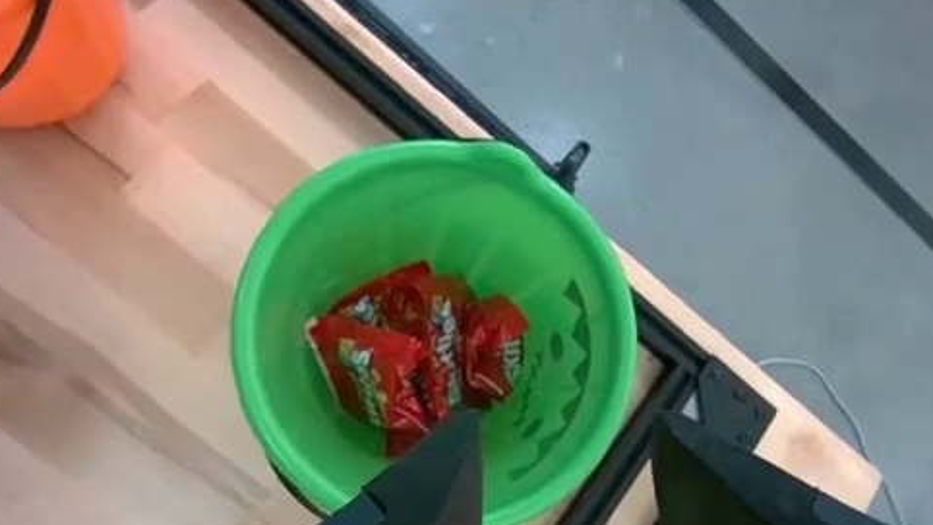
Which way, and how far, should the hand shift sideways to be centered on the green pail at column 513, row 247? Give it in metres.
0.016 metres to the left.
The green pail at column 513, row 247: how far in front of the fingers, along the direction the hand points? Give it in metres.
Around 0.225 metres.
